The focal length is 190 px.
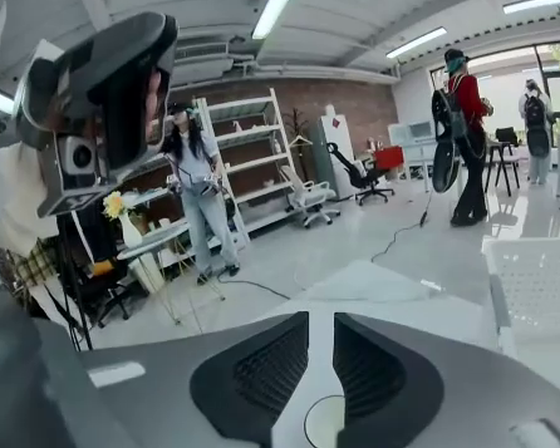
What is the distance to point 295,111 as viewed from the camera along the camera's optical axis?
9.382ft

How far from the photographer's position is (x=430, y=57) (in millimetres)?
2605

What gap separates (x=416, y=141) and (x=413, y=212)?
89.3cm

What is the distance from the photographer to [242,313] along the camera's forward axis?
1289 millimetres

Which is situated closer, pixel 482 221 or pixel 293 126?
pixel 482 221

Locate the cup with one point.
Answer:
(318, 424)

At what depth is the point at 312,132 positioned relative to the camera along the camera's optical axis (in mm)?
3226

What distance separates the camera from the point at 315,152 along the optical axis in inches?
131.31

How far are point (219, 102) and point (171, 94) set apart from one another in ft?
2.522

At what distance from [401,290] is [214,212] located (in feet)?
5.557

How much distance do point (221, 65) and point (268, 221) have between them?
7.859ft

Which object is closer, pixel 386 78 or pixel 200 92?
pixel 200 92

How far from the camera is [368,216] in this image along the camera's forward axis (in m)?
2.178

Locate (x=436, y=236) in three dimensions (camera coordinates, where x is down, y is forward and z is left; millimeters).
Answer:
(115, 1260, -1306)

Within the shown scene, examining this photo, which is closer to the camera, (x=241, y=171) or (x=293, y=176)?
(x=293, y=176)

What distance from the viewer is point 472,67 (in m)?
1.997

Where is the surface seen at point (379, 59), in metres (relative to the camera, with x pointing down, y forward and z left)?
(-3.757, 3.049, -2.024)

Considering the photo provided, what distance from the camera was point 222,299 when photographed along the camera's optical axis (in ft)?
5.016
